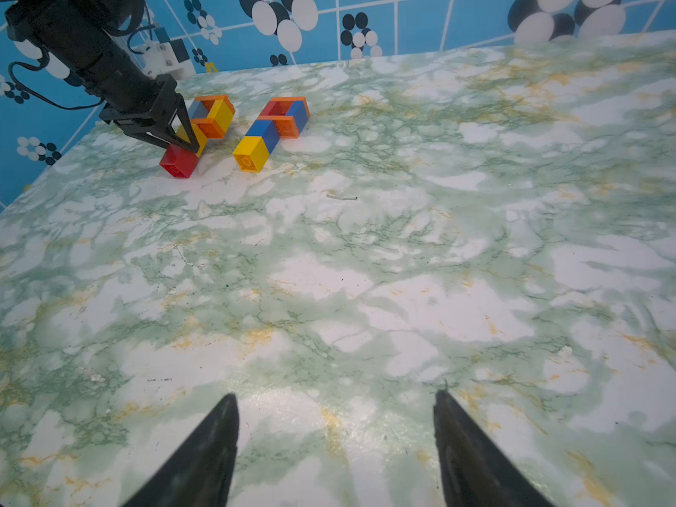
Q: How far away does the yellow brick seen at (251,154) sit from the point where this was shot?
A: 40.5 cm
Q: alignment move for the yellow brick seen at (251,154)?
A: 11.7 cm left, then 2.0 cm up
